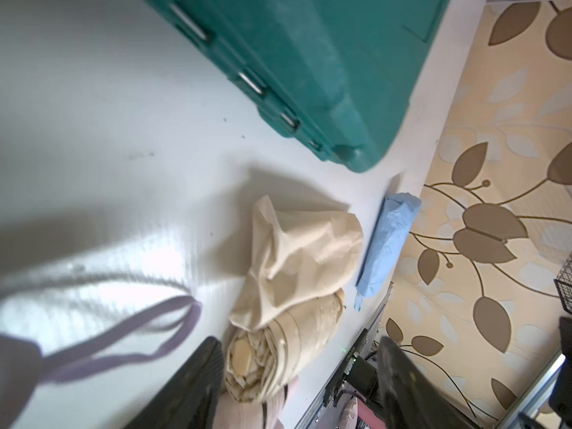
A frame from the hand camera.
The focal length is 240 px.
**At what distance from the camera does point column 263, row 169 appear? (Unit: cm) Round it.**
About 15 centimetres.

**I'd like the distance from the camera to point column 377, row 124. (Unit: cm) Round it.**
About 12 centimetres from the camera.

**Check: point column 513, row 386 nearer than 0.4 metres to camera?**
nope

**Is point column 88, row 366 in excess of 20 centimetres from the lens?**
nope

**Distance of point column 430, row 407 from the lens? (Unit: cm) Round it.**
Its depth is about 6 centimetres.

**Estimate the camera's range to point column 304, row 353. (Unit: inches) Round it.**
It's roughly 7 inches from the lens.

